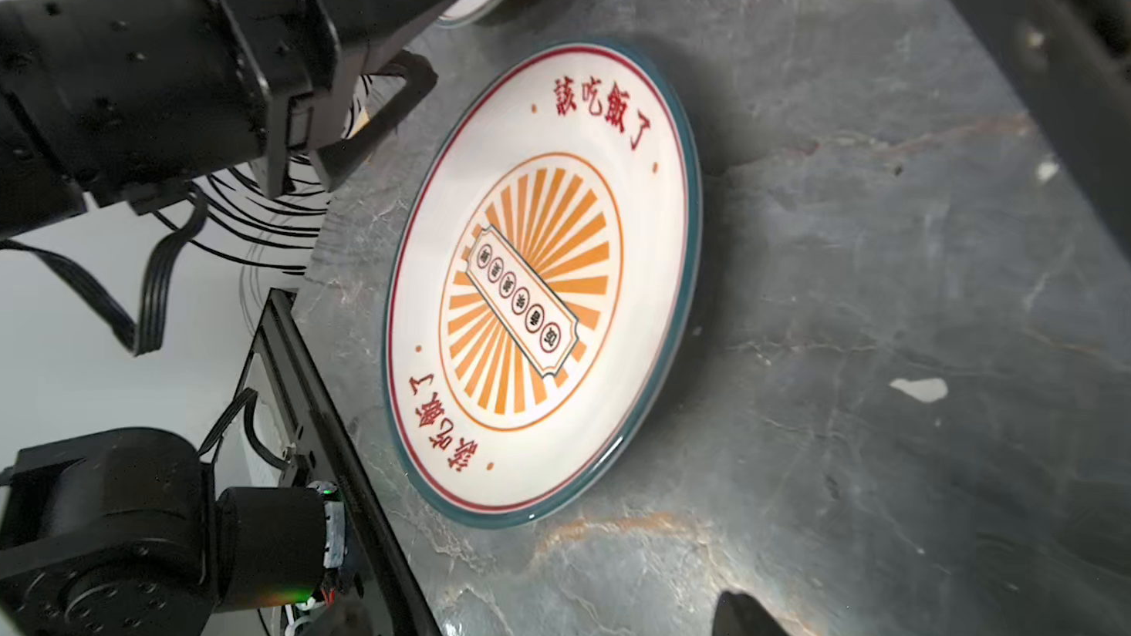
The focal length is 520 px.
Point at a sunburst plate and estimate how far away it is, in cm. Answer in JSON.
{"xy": [540, 291], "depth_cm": 23.6}
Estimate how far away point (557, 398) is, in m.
0.213
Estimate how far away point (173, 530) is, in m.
0.237
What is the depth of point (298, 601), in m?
0.300
